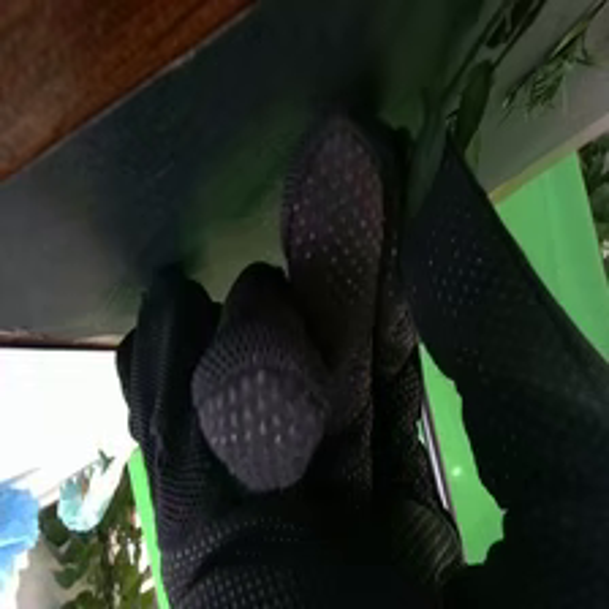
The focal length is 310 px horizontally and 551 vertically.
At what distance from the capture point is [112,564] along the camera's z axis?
2657 mm

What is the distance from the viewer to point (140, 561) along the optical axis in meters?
2.749

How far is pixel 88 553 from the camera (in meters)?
2.462

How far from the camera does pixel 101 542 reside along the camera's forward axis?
2547mm

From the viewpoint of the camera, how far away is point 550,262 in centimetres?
123.0

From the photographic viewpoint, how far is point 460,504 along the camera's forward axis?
48.47 inches

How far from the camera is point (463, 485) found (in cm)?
123.7

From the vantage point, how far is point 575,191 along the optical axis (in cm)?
124.6
